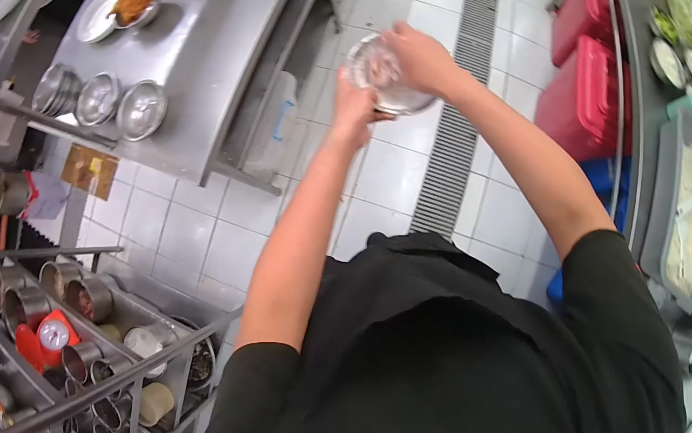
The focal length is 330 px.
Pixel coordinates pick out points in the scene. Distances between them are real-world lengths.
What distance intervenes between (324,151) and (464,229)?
49.49 inches

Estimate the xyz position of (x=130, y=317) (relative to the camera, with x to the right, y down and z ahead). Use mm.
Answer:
(-828, 394, 1053)

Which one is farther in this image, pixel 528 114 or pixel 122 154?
pixel 528 114

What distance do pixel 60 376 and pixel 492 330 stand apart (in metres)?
1.118

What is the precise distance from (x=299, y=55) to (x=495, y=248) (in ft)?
4.081

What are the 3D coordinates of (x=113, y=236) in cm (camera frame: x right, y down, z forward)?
(-138.8, 11.2, 164.4)

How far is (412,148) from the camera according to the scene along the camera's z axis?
1.553m

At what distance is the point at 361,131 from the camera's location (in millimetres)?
460

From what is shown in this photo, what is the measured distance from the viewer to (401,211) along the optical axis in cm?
155.9

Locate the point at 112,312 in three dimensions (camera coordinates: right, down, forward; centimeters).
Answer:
(-93.3, 38.8, 106.1)

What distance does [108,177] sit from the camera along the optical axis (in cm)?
168.6

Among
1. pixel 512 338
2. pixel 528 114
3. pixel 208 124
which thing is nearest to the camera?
pixel 512 338

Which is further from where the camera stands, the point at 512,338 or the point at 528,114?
the point at 528,114

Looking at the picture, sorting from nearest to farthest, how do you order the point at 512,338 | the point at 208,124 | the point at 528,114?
the point at 512,338 → the point at 208,124 → the point at 528,114

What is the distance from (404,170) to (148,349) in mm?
1349

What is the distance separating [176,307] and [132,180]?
0.868 metres

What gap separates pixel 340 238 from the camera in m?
1.558

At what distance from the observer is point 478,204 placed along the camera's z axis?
1.525 m

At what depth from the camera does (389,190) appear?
1567 mm

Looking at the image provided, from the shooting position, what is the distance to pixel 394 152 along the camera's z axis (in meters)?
1.548

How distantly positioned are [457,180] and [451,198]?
0.094 m

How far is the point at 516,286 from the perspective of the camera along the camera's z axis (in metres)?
1.370
